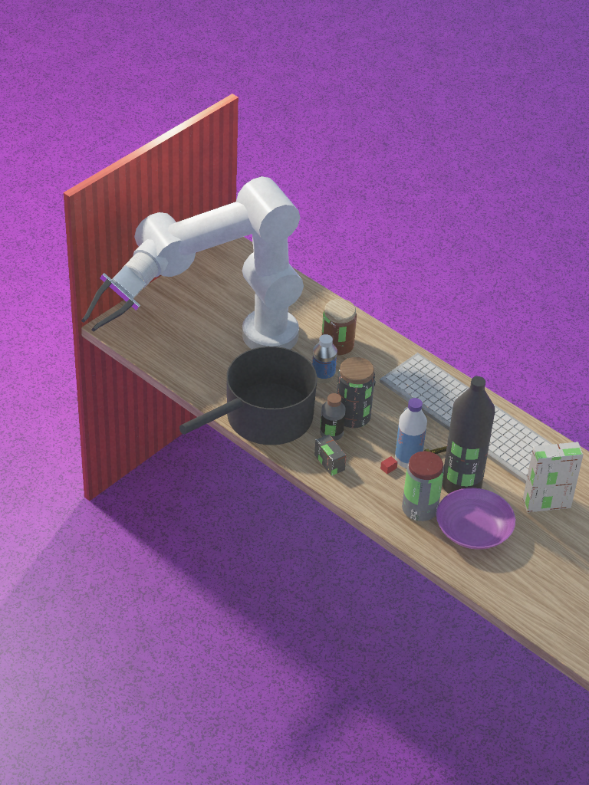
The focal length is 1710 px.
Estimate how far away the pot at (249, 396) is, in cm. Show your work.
True size ≈ 21.0 cm
Edge pixels: (244, 438), (255, 348)
Size in pixels = √((255 − 244)² + (438 − 348)²) = 91 px
Distance = focal length × true size / size in pixels = 1710 × 21.0 / 91 = 394.6 cm
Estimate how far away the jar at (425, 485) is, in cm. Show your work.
True size ≈ 7.5 cm
Edge pixels: (405, 483), (441, 488)
Size in pixels = √((441 − 405)² + (488 − 483)²) = 36 px
Distance = focal length × true size / size in pixels = 1710 × 7.5 / 36 = 356.2 cm
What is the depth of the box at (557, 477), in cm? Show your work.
True size ≈ 10.7 cm
Edge pixels: (528, 472), (576, 481)
Size in pixels = √((576 − 528)² + (481 − 472)²) = 49 px
Distance = focal length × true size / size in pixels = 1710 × 10.7 / 49 = 373.4 cm
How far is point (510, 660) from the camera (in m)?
4.130
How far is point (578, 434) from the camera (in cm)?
468.6
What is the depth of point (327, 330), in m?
3.940
